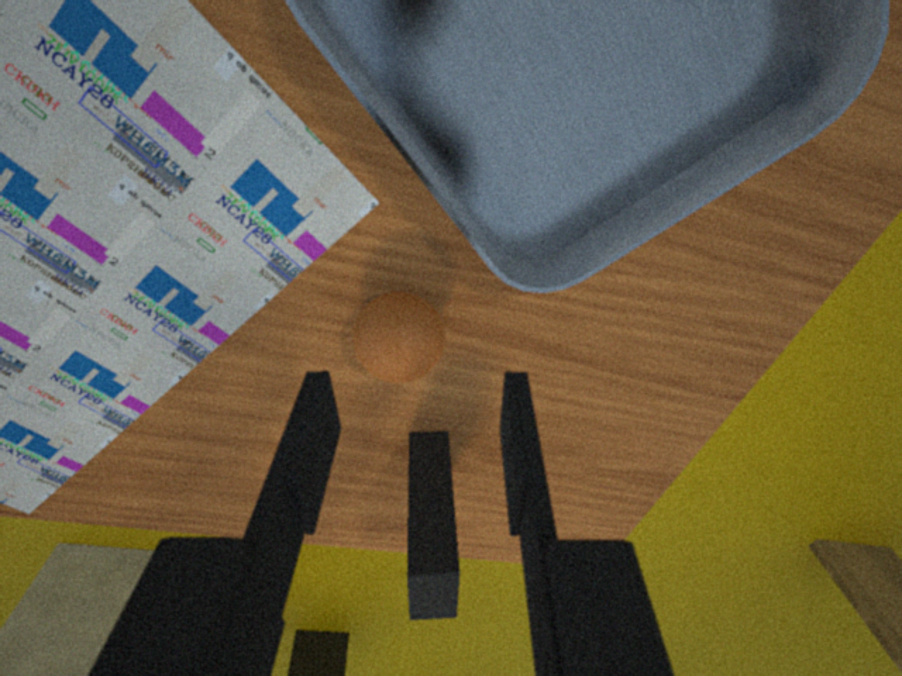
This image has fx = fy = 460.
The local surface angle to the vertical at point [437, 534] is 0 degrees.
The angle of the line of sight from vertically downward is 35 degrees.
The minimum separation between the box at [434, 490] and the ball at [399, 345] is 5.9 centimeters.
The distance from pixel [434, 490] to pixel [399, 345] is 8.9 centimeters.
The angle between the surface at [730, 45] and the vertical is 90 degrees.
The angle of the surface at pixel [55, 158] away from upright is 90 degrees.
